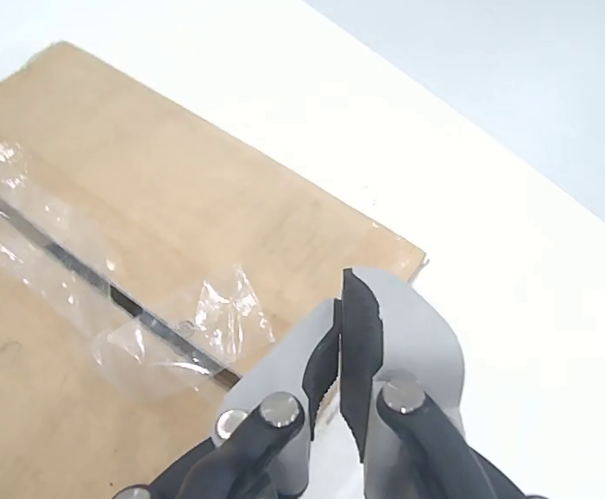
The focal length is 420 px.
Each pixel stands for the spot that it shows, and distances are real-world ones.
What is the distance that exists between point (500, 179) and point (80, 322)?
410mm

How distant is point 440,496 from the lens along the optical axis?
6.3cm

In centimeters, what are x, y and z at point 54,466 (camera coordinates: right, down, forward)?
(-12.4, 10.7, 19.9)

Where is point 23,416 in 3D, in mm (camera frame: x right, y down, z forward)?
(-143, 85, 210)

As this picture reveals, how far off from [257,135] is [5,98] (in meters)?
0.23

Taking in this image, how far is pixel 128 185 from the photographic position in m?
0.27

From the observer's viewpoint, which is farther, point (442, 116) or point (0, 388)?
point (442, 116)

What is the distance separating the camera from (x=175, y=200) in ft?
0.86

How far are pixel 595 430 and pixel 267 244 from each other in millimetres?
334

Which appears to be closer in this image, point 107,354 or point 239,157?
point 107,354

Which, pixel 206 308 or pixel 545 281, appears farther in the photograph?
pixel 545 281

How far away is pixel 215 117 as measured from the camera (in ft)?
1.65

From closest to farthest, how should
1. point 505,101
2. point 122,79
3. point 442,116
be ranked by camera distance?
point 122,79
point 442,116
point 505,101

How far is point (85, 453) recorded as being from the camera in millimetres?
200

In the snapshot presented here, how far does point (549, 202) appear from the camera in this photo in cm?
42.4

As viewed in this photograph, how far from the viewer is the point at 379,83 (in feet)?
1.67

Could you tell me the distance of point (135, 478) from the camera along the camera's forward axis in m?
0.19

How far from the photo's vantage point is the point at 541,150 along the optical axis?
1195 millimetres

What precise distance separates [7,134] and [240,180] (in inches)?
6.53

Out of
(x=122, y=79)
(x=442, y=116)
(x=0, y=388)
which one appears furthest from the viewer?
(x=442, y=116)

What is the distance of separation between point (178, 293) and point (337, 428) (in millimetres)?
198

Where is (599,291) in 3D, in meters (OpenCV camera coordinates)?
(0.292, 0.040, 0.377)

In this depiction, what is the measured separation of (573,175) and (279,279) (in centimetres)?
123.9
